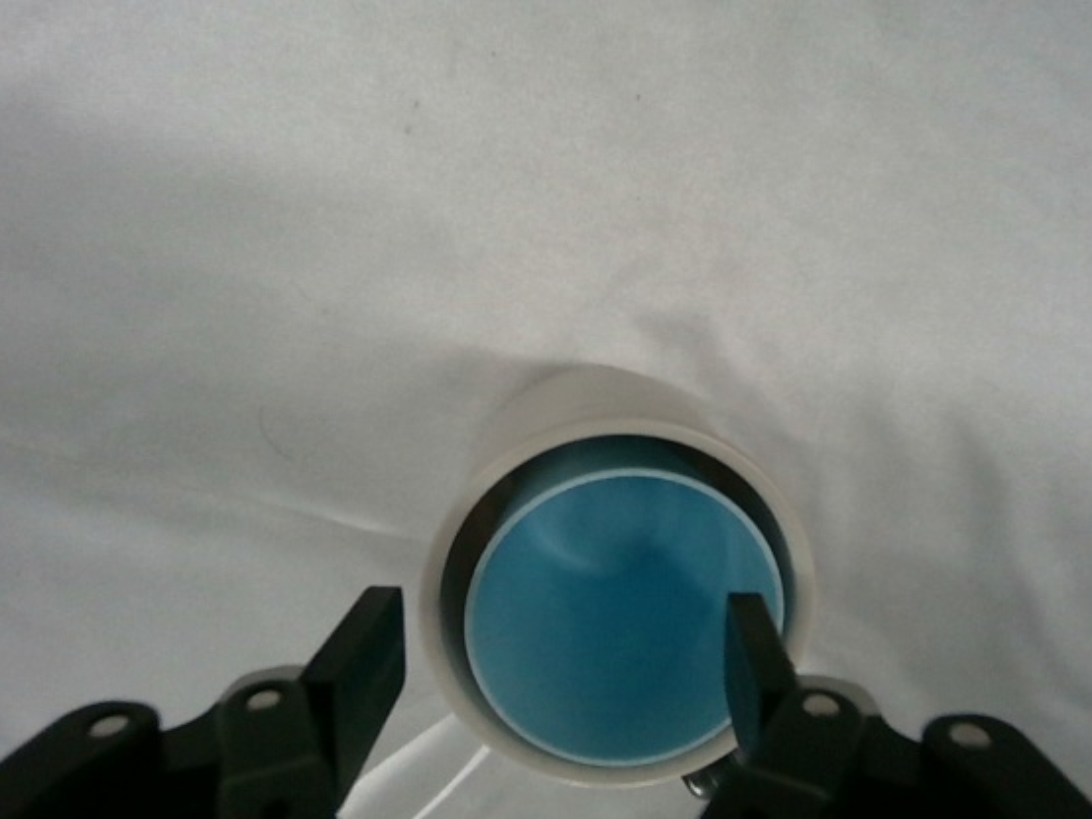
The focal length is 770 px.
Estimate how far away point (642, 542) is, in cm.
24.5
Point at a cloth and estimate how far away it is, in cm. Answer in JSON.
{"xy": [849, 158], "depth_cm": 24.8}
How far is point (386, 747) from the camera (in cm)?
26.9
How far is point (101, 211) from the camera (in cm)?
23.2
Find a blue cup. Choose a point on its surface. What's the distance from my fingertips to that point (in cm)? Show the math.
Where the fingertips would meet: pixel (564, 643), depth ~ 16.4 cm
Blue cup: pixel (616, 554), depth ~ 24.5 cm
Forward = object depth - fingertip depth = 24.5 - 16.4 = 8.1 cm
Right of the fingertips ~ 1.2 cm
Down from the fingertips ~ 0.2 cm
Distance = sqrt(forward**2 + right**2 + down**2) = sqrt(8.1**2 + 1.2**2 + 0.2**2) = 8.2 cm
